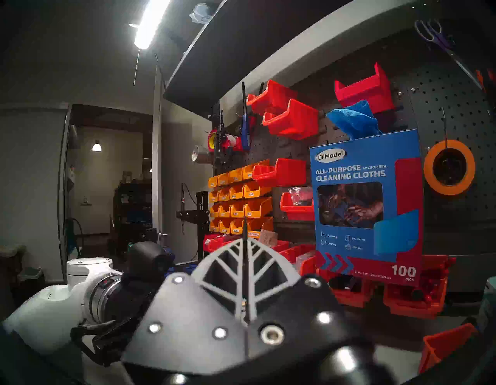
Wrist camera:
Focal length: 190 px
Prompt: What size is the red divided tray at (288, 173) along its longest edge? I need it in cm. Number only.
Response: 17.4

